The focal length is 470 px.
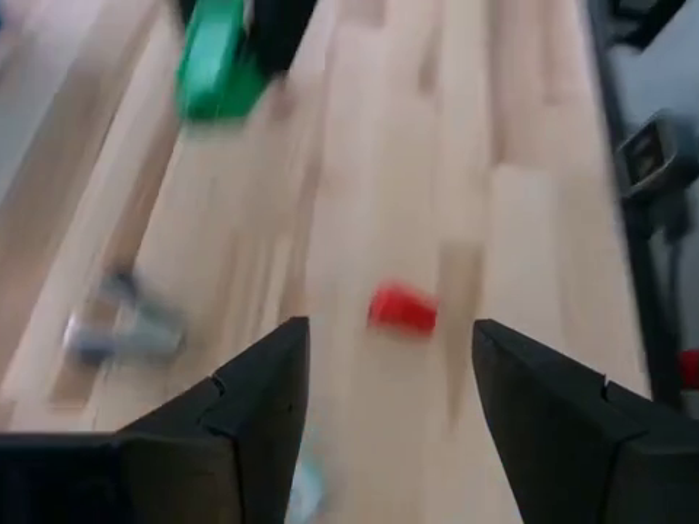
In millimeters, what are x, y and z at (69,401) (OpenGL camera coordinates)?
(-145, -72, -242)

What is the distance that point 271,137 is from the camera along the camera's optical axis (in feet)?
1.09

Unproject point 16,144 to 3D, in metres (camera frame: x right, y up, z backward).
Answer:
(-0.214, 0.076, -0.303)

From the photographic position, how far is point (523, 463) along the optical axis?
8.1 centimetres

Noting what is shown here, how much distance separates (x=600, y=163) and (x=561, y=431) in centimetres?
34.9

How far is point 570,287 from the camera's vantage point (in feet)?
1.01

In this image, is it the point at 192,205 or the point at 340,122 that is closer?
the point at 192,205

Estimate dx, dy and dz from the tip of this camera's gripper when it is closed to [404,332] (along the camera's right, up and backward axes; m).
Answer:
(0.022, -0.022, -0.172)

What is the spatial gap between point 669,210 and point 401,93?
0.20 m

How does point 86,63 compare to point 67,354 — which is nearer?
point 67,354

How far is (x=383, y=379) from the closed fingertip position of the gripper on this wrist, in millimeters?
165

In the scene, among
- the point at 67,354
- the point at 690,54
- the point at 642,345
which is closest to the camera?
the point at 67,354

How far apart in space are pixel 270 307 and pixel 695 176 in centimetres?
27.9

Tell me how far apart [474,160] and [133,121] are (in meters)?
0.24

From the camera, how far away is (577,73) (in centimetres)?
40.1

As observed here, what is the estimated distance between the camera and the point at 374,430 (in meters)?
0.26

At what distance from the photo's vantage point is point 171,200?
0.985 feet

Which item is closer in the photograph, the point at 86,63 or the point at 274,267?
the point at 274,267

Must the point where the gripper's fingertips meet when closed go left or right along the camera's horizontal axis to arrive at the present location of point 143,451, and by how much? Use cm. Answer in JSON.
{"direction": "left", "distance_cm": 2.8}

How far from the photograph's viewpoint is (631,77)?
68.08 inches

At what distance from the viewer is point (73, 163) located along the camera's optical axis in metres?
0.30

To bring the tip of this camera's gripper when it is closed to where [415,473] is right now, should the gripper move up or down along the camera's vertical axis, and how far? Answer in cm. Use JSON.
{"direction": "down", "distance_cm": 9.2}

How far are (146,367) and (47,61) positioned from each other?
9.45 inches

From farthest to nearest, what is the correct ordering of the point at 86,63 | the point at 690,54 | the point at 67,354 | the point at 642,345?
the point at 690,54 > the point at 86,63 > the point at 642,345 > the point at 67,354

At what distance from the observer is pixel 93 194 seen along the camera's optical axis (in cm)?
29.5

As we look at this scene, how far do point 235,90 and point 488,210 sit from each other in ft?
0.78

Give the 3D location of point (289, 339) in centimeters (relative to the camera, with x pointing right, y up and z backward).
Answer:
(-1.2, -1.5, -9.2)
